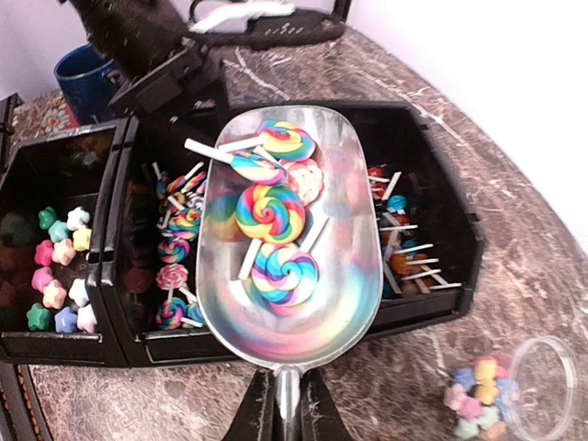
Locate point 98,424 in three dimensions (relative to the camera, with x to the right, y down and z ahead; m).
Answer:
(-0.153, 0.167, 0.190)

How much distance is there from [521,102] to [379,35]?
35.1cm

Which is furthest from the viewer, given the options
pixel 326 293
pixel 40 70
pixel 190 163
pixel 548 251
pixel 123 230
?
pixel 40 70

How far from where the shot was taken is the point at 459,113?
0.482 meters

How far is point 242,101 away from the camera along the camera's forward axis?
41.2 centimetres

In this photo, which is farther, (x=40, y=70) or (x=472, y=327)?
(x=40, y=70)

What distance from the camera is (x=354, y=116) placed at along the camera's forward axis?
0.817ft

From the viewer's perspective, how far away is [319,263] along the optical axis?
0.109 meters

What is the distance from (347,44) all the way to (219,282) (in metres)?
0.613

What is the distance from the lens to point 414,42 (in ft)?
1.760

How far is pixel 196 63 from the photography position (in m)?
0.159

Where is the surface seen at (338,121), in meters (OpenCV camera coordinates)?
(0.022, -0.041, 0.126)

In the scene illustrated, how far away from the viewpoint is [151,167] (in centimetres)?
24.3

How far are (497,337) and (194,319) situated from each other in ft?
0.997

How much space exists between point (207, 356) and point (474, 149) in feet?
1.558

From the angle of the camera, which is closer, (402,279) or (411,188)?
(402,279)

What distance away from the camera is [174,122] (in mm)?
207

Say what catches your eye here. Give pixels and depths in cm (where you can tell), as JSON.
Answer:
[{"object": "metal scoop", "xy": [304, 307], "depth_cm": 10.2}, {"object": "clear jar", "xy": [542, 386]}]
